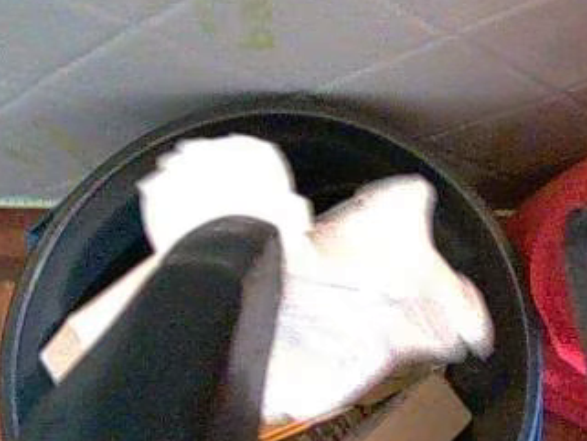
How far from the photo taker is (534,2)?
31.4cm

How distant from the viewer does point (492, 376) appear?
17.57 inches

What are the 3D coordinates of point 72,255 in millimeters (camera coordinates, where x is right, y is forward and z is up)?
(-133, 466, -21)

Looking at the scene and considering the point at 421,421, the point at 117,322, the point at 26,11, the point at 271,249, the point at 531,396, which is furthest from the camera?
the point at 421,421

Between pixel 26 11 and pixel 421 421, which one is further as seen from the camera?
pixel 421 421

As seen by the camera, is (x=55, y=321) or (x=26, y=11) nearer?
(x=26, y=11)

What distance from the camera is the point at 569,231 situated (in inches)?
3.93

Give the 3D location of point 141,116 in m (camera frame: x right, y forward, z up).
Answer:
(-0.094, 0.472, 0.065)

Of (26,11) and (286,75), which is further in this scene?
(286,75)

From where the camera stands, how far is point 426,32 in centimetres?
34.4

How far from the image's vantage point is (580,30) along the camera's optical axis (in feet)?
1.110

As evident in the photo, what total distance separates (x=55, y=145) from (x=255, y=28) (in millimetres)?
240

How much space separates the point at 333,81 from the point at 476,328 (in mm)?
167

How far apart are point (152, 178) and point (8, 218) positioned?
0.350m

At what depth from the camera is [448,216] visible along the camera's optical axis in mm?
444

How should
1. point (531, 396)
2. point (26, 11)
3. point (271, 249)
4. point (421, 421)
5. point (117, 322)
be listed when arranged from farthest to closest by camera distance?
point (421, 421)
point (531, 396)
point (26, 11)
point (271, 249)
point (117, 322)

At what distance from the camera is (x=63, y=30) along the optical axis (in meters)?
0.351

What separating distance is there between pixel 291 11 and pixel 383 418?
0.280m

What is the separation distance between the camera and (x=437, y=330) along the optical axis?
0.420 meters

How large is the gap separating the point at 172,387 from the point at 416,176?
1.275 ft

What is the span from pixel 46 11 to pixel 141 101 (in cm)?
11.7

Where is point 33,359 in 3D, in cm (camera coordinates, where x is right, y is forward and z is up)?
(-14.8, 44.6, -8.0)

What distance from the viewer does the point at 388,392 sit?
1.675 feet
